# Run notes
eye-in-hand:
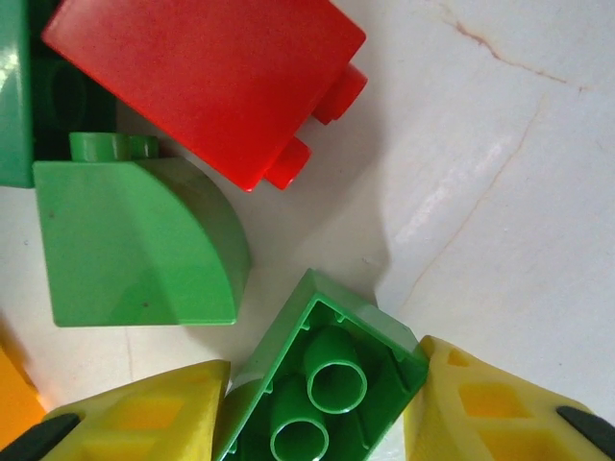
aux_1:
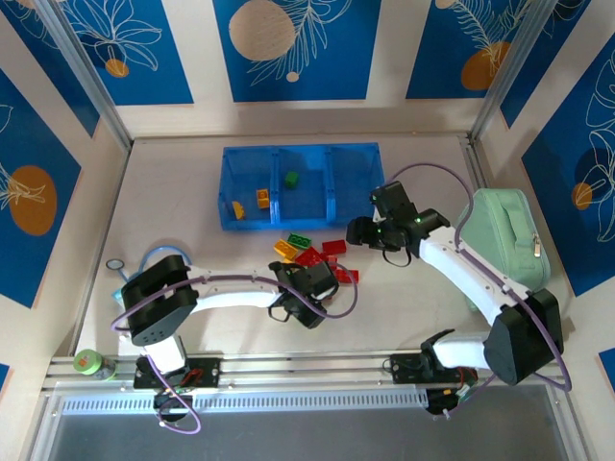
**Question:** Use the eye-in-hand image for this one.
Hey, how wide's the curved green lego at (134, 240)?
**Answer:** 40 mm

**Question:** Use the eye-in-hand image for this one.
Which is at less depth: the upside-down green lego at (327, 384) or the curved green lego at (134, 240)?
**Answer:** the curved green lego

